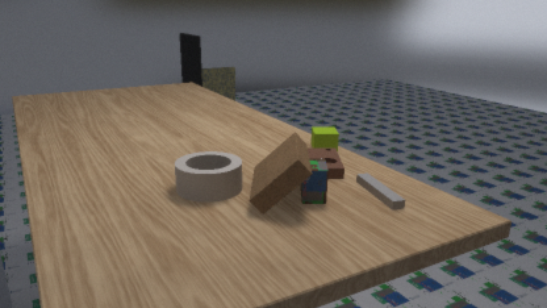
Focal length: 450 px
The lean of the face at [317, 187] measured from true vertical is 0 degrees.
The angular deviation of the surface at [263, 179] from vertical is 47 degrees.
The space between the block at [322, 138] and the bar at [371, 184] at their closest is 6.7 inches.
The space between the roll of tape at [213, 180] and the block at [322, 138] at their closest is 9.1 inches.
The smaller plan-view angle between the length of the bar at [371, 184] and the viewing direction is 18 degrees.
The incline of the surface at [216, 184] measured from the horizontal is 90 degrees.
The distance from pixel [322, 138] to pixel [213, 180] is 13.1 inches.
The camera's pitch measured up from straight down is 72 degrees.
